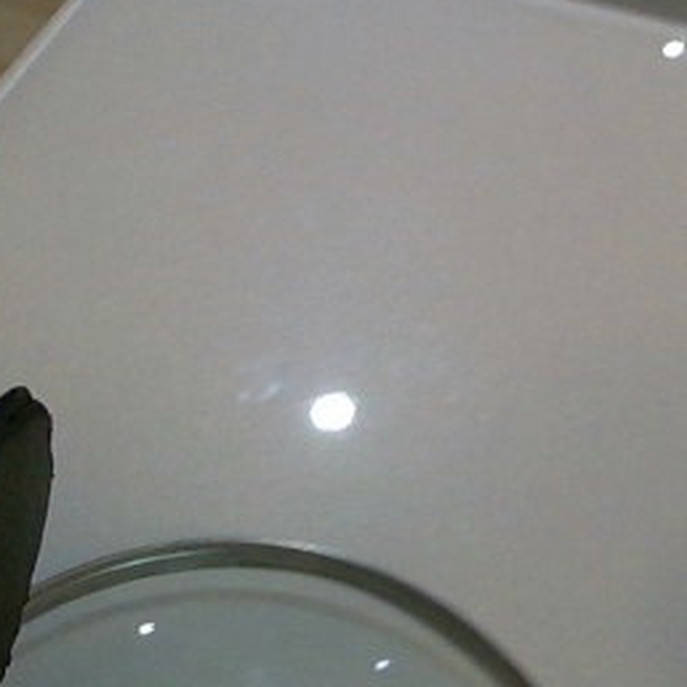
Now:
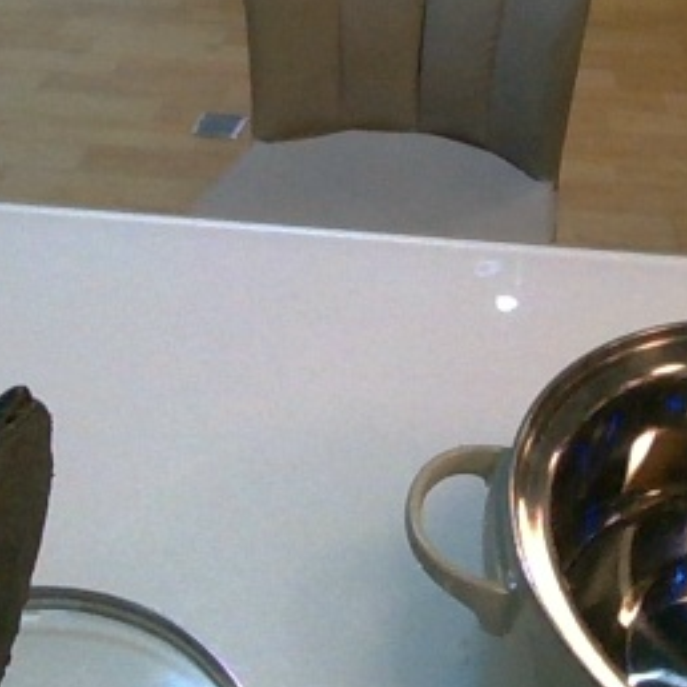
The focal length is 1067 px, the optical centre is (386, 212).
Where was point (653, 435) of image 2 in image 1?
out of view
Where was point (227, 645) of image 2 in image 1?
[552, 667]
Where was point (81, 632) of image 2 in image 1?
[358, 626]
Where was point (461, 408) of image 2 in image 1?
out of view
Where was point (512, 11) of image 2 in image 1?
out of view
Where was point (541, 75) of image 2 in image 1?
out of view
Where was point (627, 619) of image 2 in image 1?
out of view
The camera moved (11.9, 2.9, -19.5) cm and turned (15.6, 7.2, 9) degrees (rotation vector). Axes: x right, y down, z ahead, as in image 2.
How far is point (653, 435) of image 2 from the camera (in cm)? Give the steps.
In image 1: out of view, so can't triangulate
Estimated depth ≈ 45.8 cm
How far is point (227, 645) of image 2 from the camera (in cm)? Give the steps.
In image 1: (552, 667)
Lens distortion: small
With the camera's turn undone = (552, 667) rotated by (-15.6, -7.2, -9) degrees = (538, 1024)
Shift in y = 1024 − 645 = 379 px
Pixels from centre = 1024 − 212 = 812 px
Depth = (focal length × move down − pixels from centre × move ahead) / shift = (1067 × 2.9 − 812 × (-19.5)) / 379 = (3094.3 − (-15834)) / 379 = 18928.3 / 379 = 49.9 cm
